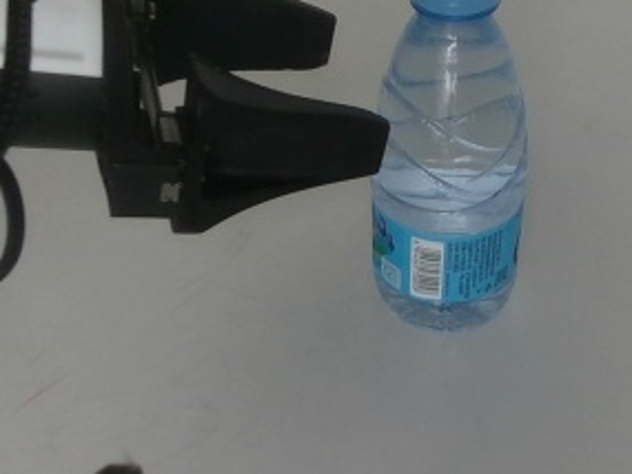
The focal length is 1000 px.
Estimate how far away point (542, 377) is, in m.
0.437
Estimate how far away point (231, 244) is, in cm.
49.5
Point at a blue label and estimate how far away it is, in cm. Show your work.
Position in the image: (446, 269)
Edges: (373, 257), (515, 255)
Size in the image = sqrt((515 - 373)^2 + (257 - 255)^2) = 142 px
True size: about 6.2 cm
Depth = focal length * true size / size in the image = 1000 * 6.2 / 142 = 43.7 cm
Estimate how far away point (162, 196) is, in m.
0.298
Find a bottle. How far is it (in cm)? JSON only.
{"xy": [451, 180], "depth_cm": 39.6}
